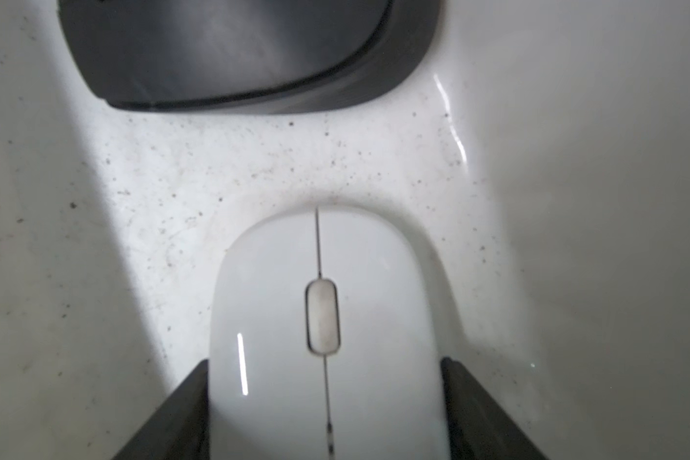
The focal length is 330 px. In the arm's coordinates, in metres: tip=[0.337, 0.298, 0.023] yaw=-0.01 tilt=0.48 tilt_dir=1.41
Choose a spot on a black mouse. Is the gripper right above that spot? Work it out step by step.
Black mouse: pixel (244, 8)
Where the gripper would land: (333, 383)
Offset right in the picture ≈ -0.022 m
Offset up in the picture ≈ 0.089 m
Picture right, in the arm's axes = (cos(yaw), sin(yaw)) = (cos(-0.01), sin(-0.01)) = (1.000, -0.010)
Picture up, in the arm's axes = (-sin(yaw), cos(yaw)) = (0.010, 1.000)
Move = offset right · picture right + offset up · picture up = -0.022 · (1.000, -0.010) + 0.089 · (0.010, 1.000) = (-0.021, 0.089) m
Goal = tip + move = (0.337, 0.298) + (-0.021, 0.089) = (0.316, 0.387) m
Length of the move = √((-0.021)² + 0.089²) = 0.091 m
Lined up (within 0.02 m)? 0.091 ≥ 0.02, so no
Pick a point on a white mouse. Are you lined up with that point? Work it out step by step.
White mouse: pixel (328, 416)
Where the gripper would land: (333, 383)
Offset right in the picture ≈ -0.003 m
Offset up in the picture ≈ 0.004 m
Picture right, in the arm's axes = (cos(yaw), sin(yaw)) = (cos(-0.01), sin(-0.01)) = (1.000, -0.010)
Picture up, in the arm's axes = (-sin(yaw), cos(yaw)) = (0.010, 1.000)
Move = offset right · picture right + offset up · picture up = -0.003 · (1.000, -0.010) + 0.004 · (0.010, 1.000) = (-0.003, 0.004) m
Goal = tip + move = (0.337, 0.298) + (-0.003, 0.004) = (0.334, 0.302) m
Length of the move = √((-0.003)² + 0.004²) = 0.005 m
Lined up (within 0.02 m)? 0.005 < 0.02, so yes
